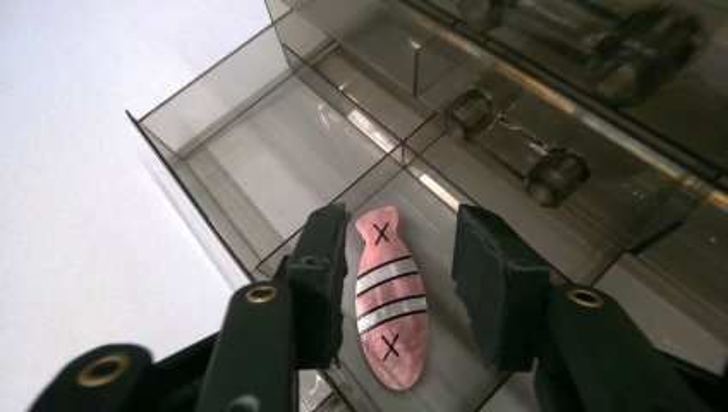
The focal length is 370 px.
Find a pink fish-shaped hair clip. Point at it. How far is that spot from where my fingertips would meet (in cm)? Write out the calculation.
Where the fingertips would meet: at (392, 227), depth ~ 11.2 cm
Pink fish-shaped hair clip: at (390, 287), depth ~ 10.6 cm
Ahead = object depth - fingertip depth = 10.6 - 11.2 = -0.6 cm
Right of the fingertips ~ -0.1 cm
Down from the fingertips ~ 1.7 cm
Straight-line distance = sqrt(ahead**2 + right**2 + down**2) = sqrt((-0.6)**2 + (-0.1)**2 + 1.7**2) = 1.8 cm
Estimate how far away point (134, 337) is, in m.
0.130
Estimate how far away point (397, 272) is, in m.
0.107
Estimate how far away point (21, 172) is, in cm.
17.0
